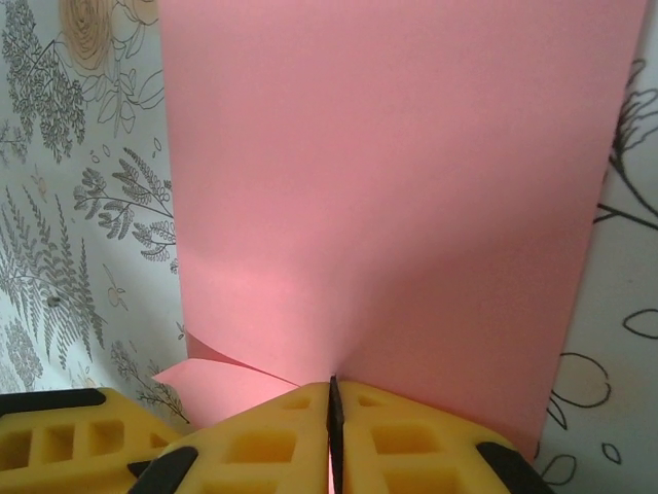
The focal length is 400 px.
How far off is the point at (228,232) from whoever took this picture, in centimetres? Around 10.7 cm.
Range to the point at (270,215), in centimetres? Depth: 9.6 cm.
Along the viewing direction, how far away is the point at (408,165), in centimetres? It's roughly 7.1 cm from the lens.
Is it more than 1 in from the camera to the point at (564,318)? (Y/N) Y
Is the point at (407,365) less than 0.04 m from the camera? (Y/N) N
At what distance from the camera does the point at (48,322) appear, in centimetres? 21.9 cm, roughly.
